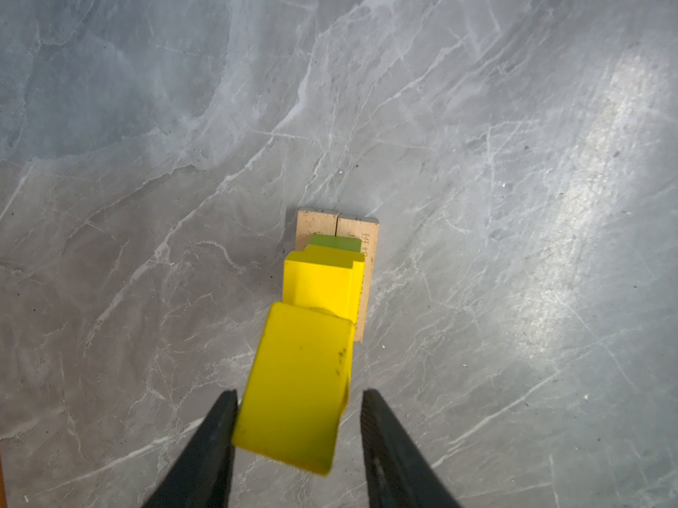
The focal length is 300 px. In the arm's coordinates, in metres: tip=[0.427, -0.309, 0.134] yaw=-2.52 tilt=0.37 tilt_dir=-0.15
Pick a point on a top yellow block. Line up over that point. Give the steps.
Top yellow block: pixel (295, 344)
Spot straight below the gripper: (297, 411)
Gap right in the image ≈ -0.002 m
Gap up in the image ≈ 0.020 m
Image right, in the arm's axes = (cos(yaw), sin(yaw)) = (cos(-2.52), sin(-2.52)) = (-0.813, -0.582)
Image up, in the arm's axes = (-sin(yaw), cos(yaw)) = (0.582, -0.813)
Move = gap right * image right + gap up * image up = -0.002 * (-0.813, -0.582) + 0.020 * (0.582, -0.813) = (0.013, -0.015) m
Target = tip + move = (0.427, -0.309) + (0.013, -0.015) = (0.440, -0.324) m
Distance to move = sqrt(0.013^2 + (-0.015)^2) = 0.01985 m
Lined up already (within 0.02 m)? 0.01985 < 0.02, so yes
